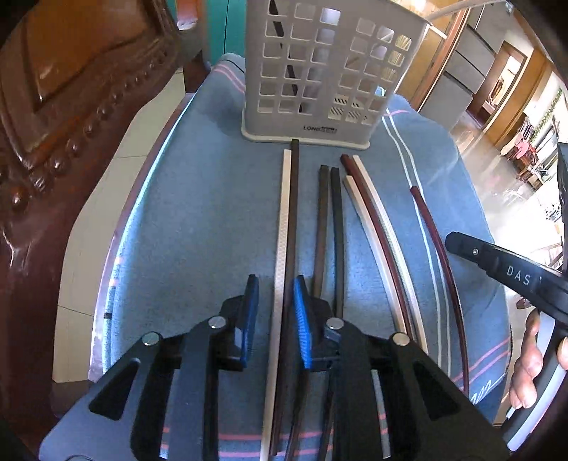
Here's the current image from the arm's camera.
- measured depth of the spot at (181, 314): 4 in
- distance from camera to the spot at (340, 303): 5 in
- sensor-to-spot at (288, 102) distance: 6 in
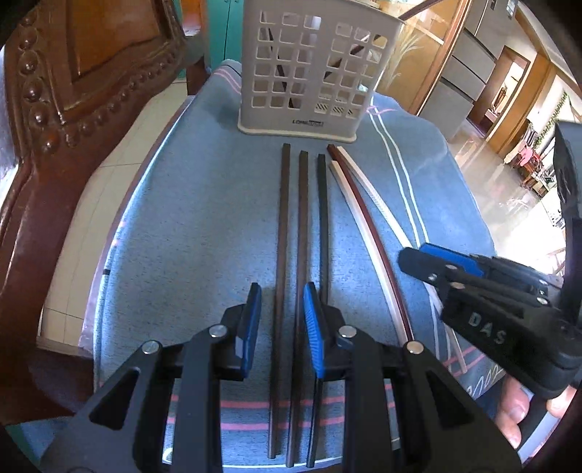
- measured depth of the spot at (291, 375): 4 in
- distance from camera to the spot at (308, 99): 7 in
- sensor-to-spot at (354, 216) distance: 7 in
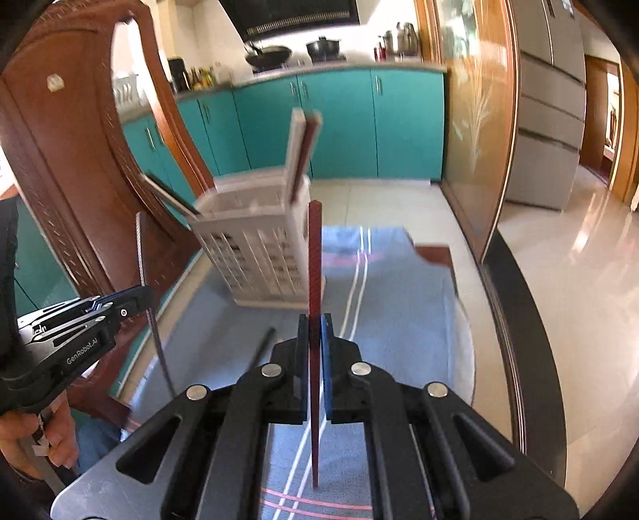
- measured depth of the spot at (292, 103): 48 in
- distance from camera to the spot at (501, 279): 31 in
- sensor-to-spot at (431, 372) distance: 9 in
